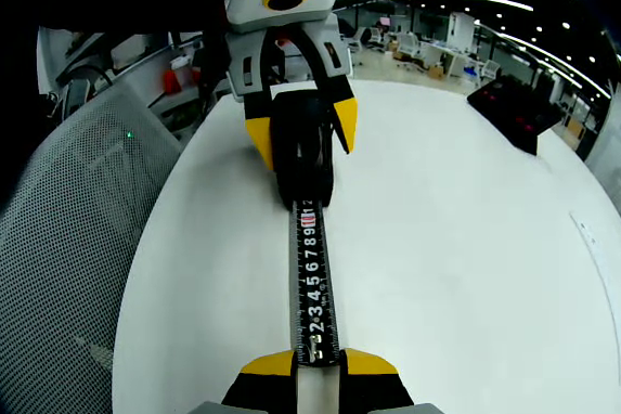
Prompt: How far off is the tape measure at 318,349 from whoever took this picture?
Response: 112 millimeters

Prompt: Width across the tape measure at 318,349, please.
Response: 25 millimeters

